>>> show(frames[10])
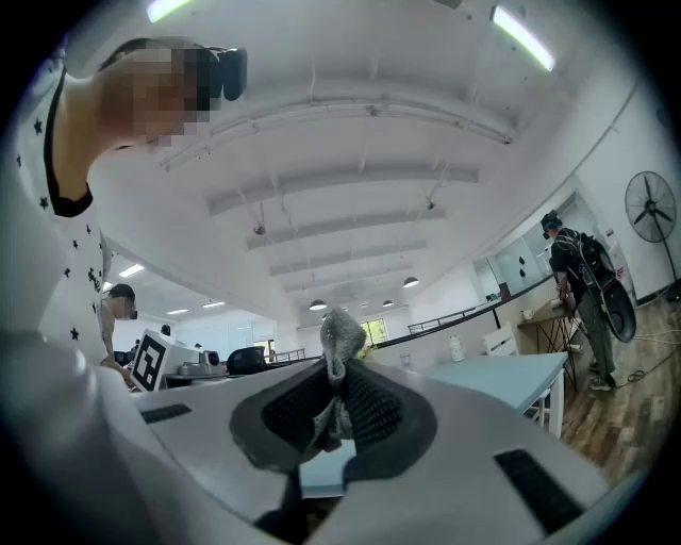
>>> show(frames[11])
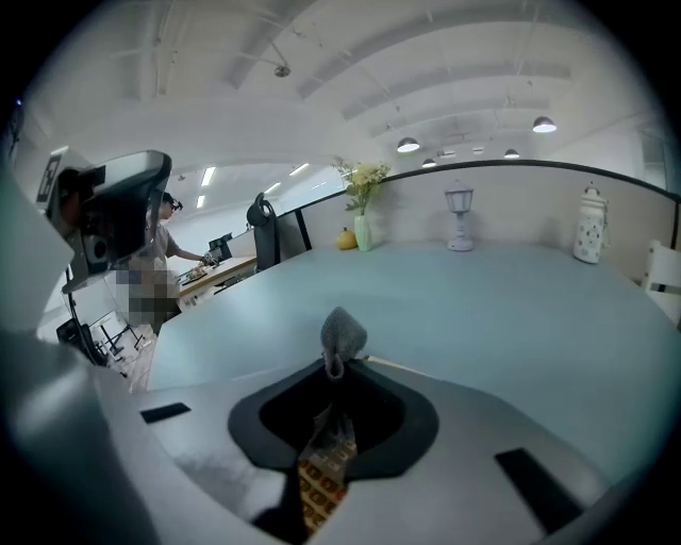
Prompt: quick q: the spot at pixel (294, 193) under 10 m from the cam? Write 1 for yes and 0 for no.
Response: 1

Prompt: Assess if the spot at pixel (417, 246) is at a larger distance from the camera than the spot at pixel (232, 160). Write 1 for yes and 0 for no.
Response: 0

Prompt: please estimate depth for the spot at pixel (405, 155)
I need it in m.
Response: 4.54

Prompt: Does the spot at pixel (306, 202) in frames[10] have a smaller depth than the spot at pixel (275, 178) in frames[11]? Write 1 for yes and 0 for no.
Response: 1

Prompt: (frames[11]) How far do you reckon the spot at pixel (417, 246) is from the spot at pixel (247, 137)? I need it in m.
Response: 3.06

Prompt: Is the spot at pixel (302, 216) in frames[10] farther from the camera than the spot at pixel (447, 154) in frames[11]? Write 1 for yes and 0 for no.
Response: 0

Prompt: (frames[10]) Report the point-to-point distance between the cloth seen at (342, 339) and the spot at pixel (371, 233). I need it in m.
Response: 4.39

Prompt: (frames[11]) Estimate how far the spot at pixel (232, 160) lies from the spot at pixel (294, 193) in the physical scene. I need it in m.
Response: 4.19

